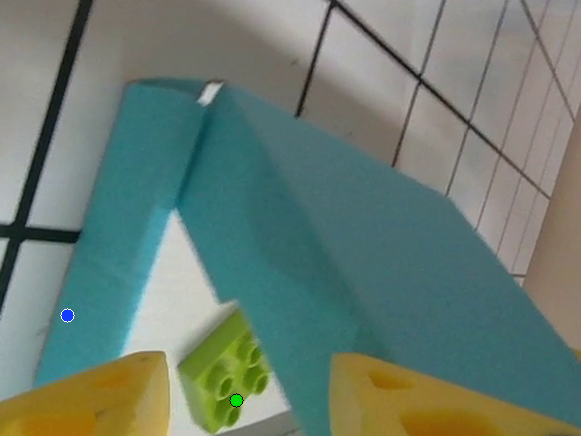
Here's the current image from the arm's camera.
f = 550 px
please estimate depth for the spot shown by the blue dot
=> ~14.0 cm.
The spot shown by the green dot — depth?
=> ~20.5 cm.
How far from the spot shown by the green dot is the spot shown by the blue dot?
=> ~8.6 cm.
